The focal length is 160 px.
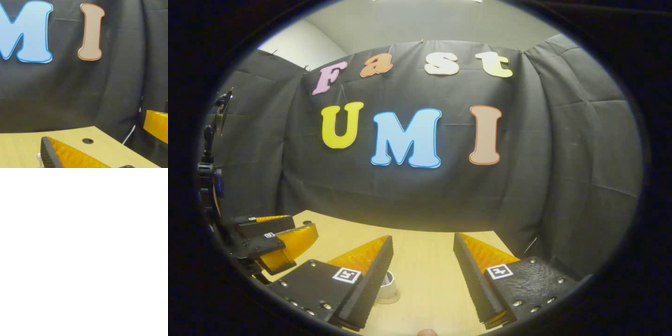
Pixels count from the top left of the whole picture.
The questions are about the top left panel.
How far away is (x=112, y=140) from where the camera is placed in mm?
824

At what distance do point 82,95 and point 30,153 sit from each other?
0.42 m

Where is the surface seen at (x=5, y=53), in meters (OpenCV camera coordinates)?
(-0.328, -0.149, 0.612)

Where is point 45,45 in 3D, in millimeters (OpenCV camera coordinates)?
(-168, -198, 702)

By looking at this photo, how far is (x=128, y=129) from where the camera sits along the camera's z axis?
1.07 metres

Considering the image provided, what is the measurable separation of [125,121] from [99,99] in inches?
11.87

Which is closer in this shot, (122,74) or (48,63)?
(48,63)

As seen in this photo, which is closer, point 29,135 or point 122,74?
point 29,135

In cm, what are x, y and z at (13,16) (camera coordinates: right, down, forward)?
(-28.7, -34.5, 60.7)

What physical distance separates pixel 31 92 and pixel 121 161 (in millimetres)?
552

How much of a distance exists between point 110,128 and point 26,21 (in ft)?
2.76

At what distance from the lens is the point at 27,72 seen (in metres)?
0.68

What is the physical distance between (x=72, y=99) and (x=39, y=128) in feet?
0.76

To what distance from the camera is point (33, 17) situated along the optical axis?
0.66m

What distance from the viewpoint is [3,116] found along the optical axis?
651 millimetres

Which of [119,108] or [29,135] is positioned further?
[119,108]

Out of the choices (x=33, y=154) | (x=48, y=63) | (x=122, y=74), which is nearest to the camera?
(x=33, y=154)

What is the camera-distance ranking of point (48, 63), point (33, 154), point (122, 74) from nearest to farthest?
1. point (33, 154)
2. point (48, 63)
3. point (122, 74)

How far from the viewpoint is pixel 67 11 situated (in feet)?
2.44

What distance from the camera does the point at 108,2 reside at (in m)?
0.87

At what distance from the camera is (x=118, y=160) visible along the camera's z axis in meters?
0.63

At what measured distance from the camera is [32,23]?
0.66m

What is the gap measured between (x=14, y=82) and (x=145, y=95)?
77.4cm
